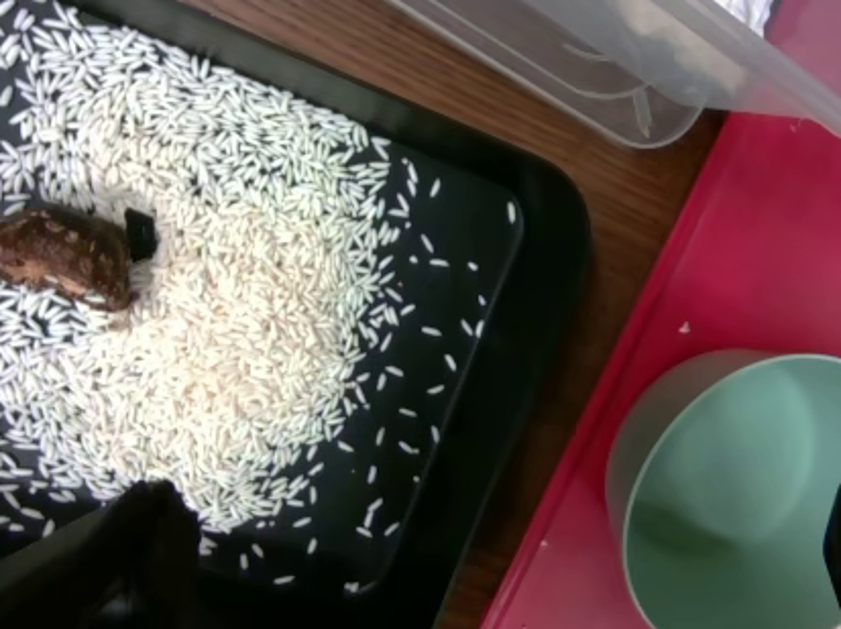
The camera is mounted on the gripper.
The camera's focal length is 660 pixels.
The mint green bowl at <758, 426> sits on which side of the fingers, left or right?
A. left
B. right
B
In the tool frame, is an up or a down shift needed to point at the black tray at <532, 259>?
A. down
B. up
A
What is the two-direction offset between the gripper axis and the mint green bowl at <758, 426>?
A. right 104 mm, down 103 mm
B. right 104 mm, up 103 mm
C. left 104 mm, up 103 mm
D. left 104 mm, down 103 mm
A
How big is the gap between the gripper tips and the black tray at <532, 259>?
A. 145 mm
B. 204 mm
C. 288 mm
A
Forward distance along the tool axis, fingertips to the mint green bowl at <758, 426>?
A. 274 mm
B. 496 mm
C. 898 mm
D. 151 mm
D
